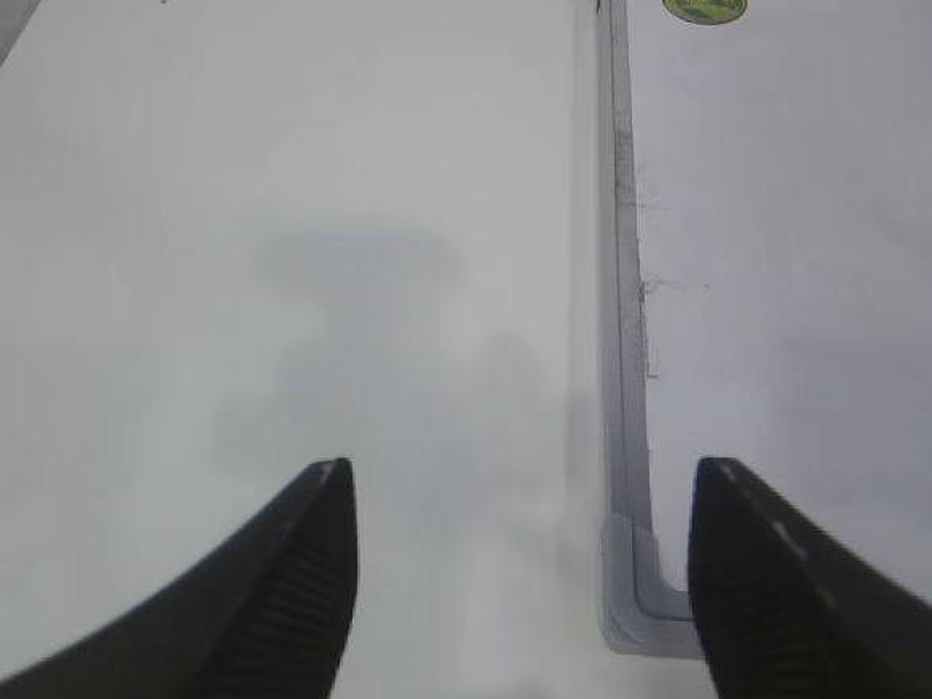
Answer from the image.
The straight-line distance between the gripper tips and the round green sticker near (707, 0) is 43 centimeters.
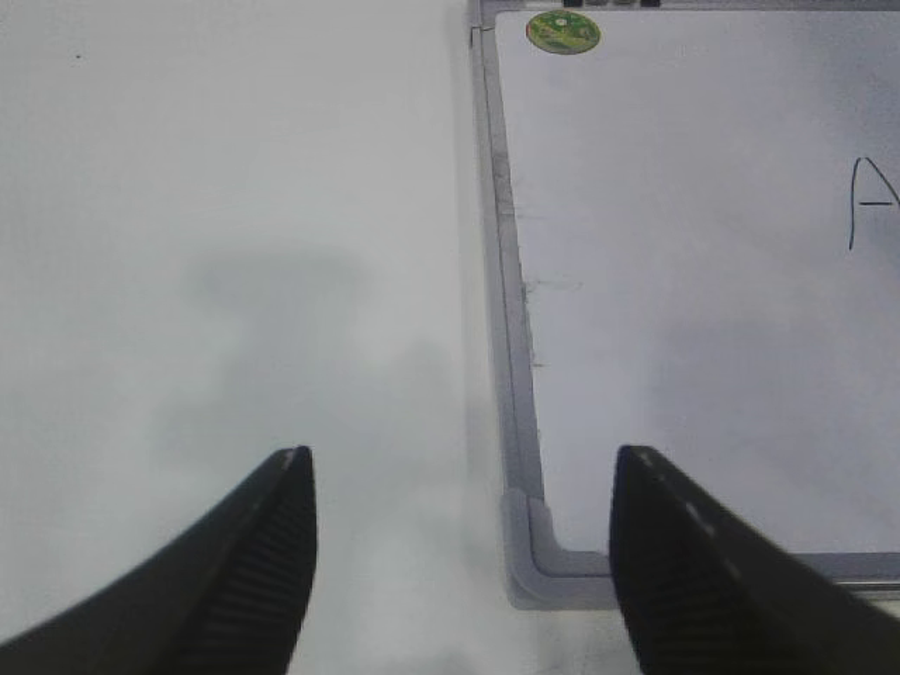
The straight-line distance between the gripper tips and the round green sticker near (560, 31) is 43 centimeters.
